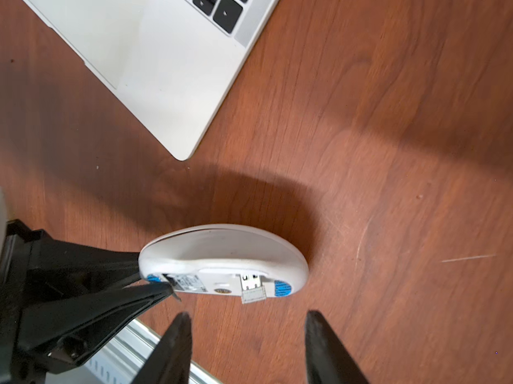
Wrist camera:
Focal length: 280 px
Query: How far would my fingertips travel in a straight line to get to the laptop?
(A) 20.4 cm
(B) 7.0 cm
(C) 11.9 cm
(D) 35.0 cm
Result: (A) 20.4 cm
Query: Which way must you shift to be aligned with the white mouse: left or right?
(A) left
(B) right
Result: (A) left
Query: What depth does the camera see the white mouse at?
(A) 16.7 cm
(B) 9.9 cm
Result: (A) 16.7 cm
